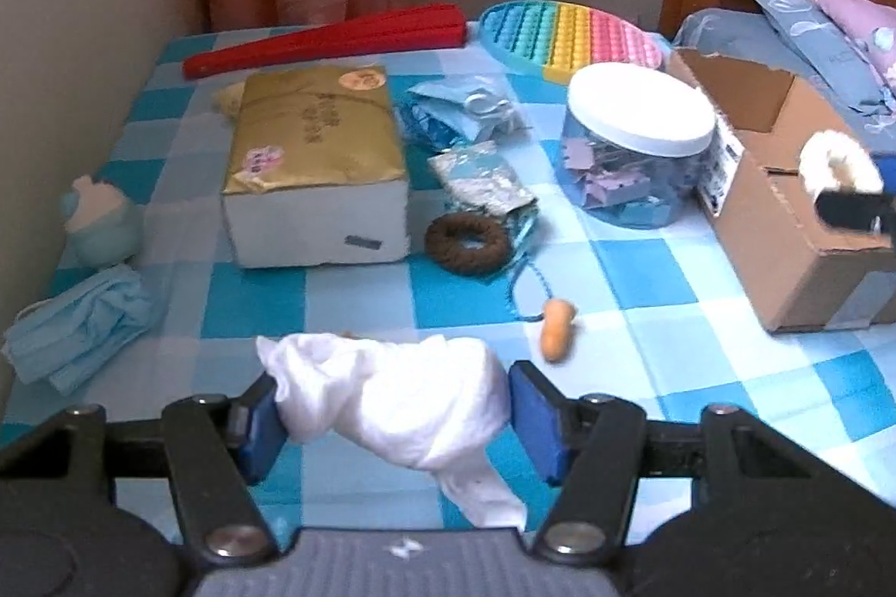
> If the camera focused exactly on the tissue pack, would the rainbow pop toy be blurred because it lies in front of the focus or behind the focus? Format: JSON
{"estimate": "behind the focus"}
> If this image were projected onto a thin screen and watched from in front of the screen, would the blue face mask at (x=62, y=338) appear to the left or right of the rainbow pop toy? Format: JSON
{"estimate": "left"}
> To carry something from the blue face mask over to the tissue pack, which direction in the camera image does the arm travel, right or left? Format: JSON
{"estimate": "right"}
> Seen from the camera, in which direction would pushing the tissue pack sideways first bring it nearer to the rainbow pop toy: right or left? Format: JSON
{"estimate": "right"}
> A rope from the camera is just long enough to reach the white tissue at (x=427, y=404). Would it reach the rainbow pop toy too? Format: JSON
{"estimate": "no"}
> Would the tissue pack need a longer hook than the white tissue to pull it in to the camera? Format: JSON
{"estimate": "yes"}
